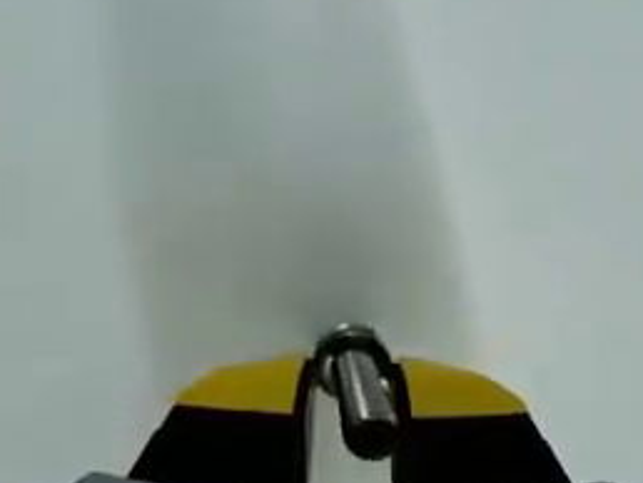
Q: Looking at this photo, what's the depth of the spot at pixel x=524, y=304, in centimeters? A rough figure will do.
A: Roughly 14 cm.
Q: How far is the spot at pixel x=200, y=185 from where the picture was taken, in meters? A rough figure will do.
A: Roughly 0.14 m.
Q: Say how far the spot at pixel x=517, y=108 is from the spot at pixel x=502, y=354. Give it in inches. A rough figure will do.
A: Roughly 3 in.
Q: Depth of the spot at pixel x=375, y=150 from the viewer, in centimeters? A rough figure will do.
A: Roughly 14 cm.
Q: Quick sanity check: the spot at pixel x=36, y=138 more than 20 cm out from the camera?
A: No.
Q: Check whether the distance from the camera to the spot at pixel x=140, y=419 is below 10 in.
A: Yes.
